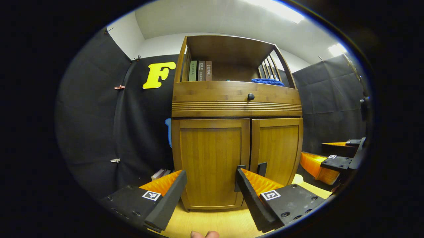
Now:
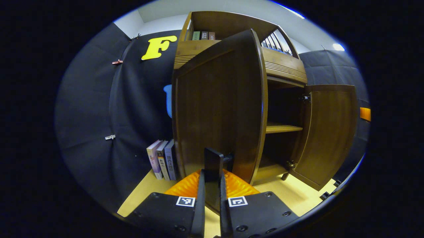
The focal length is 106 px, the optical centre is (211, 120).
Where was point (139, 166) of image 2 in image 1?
hidden
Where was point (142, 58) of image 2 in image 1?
[143, 86]
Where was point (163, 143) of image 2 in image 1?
[167, 172]
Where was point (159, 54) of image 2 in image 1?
[159, 83]
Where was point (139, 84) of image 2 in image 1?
[142, 113]
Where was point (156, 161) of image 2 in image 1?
hidden
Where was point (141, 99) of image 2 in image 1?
[144, 129]
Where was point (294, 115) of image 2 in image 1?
hidden
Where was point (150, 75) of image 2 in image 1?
[152, 106]
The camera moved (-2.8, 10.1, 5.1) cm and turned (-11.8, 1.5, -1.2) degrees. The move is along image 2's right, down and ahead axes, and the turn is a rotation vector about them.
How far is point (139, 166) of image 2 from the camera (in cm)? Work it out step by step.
In image 1: hidden, so can't triangulate
Depth by eye ≈ 73.0 cm
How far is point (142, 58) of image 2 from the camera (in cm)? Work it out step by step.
In image 1: (143, 86)
Lens distortion: too large to triangulate
Depth by eye ≈ 60.4 cm
